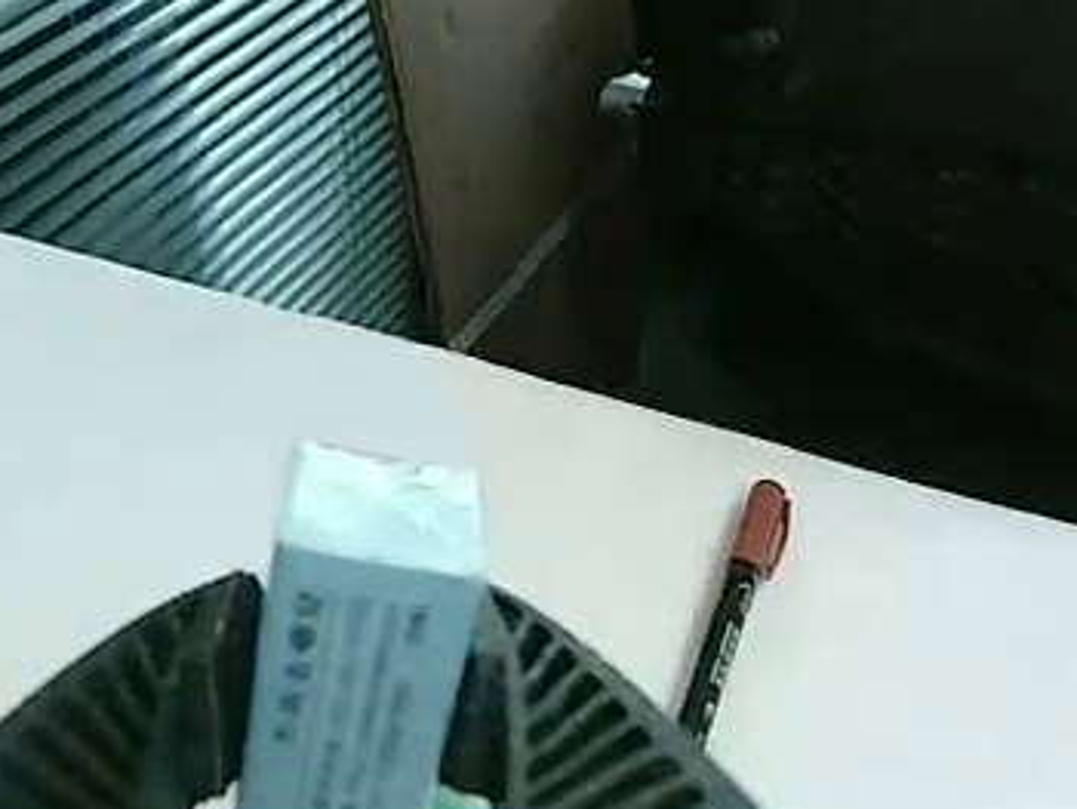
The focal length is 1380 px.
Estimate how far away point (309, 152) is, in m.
1.283
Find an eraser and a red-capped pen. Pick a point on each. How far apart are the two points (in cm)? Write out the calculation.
Eraser: pixel (361, 721), depth: about 12.4 cm
Red-capped pen: pixel (727, 601), depth: about 42.1 cm
Difference across the image: about 10.8 cm
Depth difference = 42.1 - 12.4 = 29.7 cm
Total distance = sqrt(difference across the image^2 + depth difference^2) = sqrt(10.8^2 + 29.7^2) = 31.6 cm
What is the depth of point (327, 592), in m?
0.119
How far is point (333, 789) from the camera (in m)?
0.128
